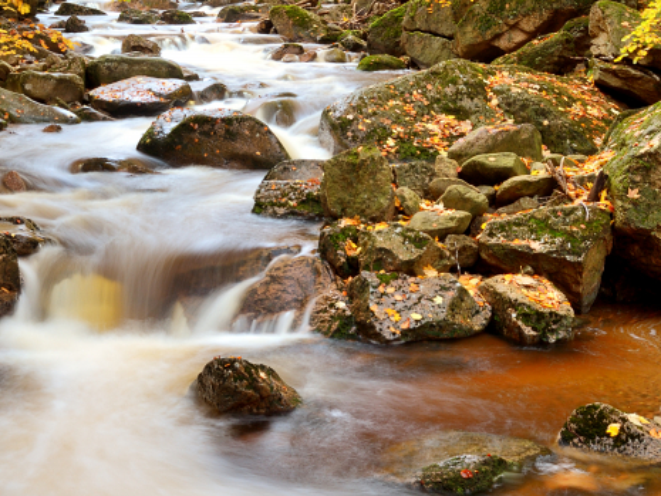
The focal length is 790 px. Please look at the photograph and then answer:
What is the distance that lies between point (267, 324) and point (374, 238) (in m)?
1.37

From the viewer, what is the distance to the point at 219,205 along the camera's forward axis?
1039 cm

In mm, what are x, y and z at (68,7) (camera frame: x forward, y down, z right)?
(23400, -7027, -7656)

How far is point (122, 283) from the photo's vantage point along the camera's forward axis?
8.67 meters

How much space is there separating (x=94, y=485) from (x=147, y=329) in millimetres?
3032

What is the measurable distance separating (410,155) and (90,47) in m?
11.6

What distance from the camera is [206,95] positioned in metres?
15.3

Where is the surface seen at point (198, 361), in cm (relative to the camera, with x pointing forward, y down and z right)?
(717, 104, -120)

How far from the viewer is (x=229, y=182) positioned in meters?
11.3

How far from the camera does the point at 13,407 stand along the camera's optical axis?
6.14 m

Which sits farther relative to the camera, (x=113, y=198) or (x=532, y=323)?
(x=113, y=198)

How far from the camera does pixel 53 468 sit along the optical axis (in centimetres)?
527

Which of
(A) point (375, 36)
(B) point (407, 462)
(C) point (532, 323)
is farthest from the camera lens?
(A) point (375, 36)

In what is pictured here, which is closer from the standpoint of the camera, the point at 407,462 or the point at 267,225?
the point at 407,462

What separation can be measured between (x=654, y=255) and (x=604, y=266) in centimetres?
58

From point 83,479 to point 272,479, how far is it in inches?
48.6

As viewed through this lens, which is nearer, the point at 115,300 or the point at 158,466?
the point at 158,466

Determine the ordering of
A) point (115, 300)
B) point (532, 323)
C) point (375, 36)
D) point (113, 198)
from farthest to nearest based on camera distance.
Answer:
point (375, 36) > point (113, 198) > point (115, 300) > point (532, 323)

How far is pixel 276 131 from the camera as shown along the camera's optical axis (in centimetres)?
1361

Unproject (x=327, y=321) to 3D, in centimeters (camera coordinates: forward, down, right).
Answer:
(760, 72, -2)

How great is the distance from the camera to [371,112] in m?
10.8

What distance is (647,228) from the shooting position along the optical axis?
290 inches

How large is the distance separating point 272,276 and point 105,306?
1797 mm
